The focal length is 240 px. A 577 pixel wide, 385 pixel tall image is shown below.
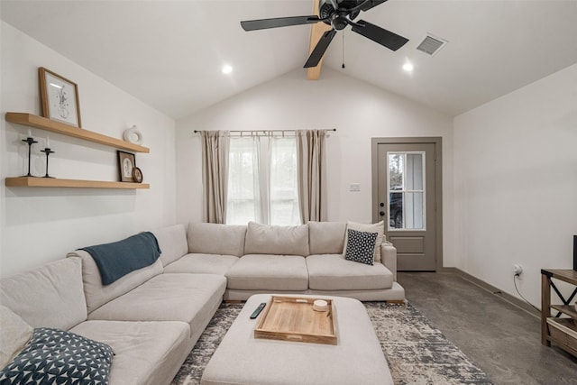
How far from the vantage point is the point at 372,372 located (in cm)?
123

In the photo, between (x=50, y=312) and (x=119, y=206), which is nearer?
(x=50, y=312)

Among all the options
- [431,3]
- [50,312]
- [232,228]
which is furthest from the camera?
[232,228]

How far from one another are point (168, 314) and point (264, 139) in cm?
278

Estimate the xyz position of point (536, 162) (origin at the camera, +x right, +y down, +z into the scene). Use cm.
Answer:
(256, -31, 250)

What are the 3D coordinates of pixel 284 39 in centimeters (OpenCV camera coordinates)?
(-5, -193, 305)

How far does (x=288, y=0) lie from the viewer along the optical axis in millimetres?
2459

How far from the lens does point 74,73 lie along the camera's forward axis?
2.13 m

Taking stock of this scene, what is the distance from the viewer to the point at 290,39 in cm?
309

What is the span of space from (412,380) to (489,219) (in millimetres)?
2505

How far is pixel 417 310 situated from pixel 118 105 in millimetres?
3980

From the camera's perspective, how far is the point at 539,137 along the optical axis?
8.13 feet

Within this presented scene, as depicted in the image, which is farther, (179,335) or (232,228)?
(232,228)

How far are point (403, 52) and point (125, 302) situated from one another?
381 cm

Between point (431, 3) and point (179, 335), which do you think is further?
point (431, 3)

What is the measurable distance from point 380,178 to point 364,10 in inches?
106

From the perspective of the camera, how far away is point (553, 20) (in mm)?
1912

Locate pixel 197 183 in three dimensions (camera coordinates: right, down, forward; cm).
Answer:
(-148, -15, 397)

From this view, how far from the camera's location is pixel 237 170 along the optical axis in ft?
12.8

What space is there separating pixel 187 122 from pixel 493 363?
4.56 metres

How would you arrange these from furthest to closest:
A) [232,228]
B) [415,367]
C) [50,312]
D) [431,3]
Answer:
[232,228] → [431,3] → [415,367] → [50,312]

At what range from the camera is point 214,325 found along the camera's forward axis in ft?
7.73

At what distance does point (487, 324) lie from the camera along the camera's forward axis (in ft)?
7.84
